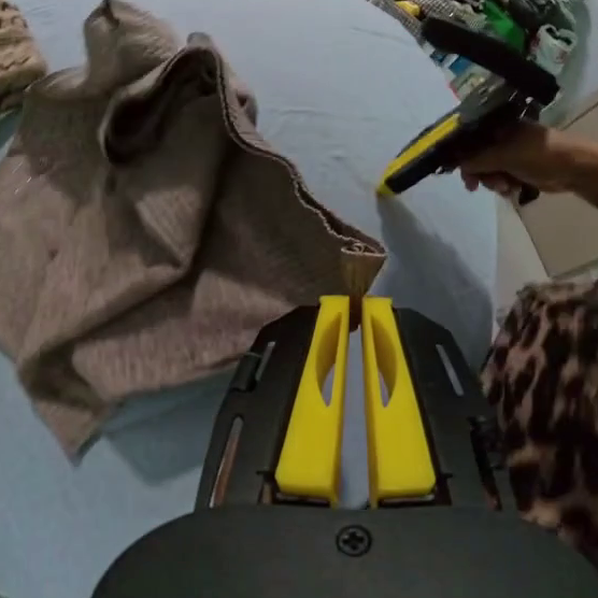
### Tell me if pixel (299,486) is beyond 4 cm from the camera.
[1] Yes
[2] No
[1] Yes

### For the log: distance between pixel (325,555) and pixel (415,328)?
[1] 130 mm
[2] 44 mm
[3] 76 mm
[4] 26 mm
[3] 76 mm

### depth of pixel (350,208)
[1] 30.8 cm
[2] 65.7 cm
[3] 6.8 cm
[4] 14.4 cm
[1] 30.8 cm

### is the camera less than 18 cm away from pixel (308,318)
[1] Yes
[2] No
[1] Yes

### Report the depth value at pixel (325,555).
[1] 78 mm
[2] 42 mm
[2] 42 mm

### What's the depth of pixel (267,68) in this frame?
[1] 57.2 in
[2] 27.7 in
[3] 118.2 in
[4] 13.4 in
[4] 13.4 in

